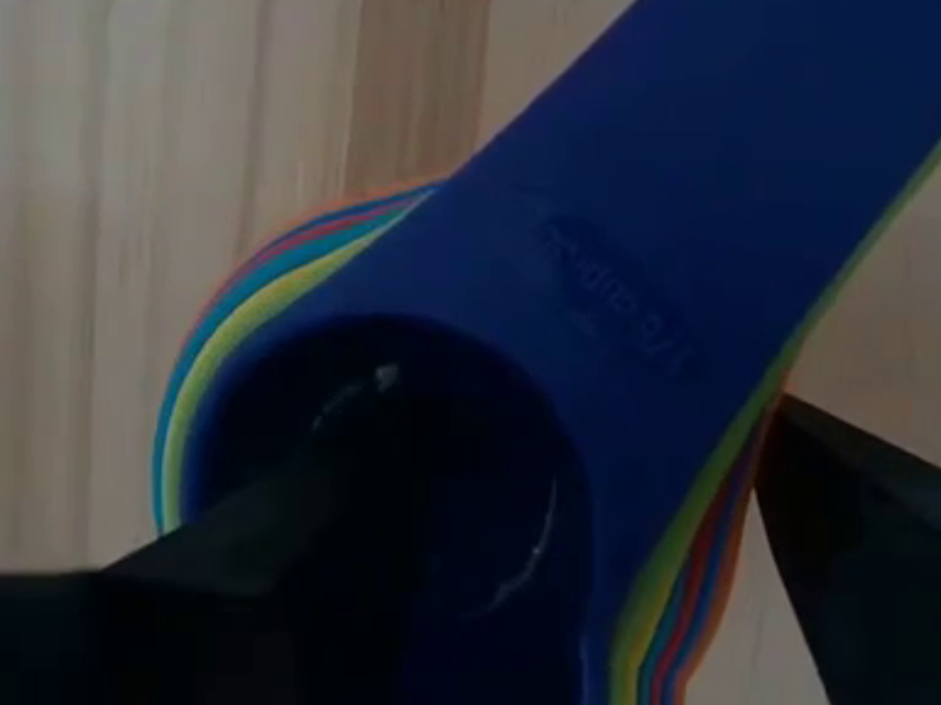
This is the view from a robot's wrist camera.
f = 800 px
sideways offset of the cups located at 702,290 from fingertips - right: 0.007m
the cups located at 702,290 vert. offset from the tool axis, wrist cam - up: 0.029m
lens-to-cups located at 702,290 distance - 0.080m
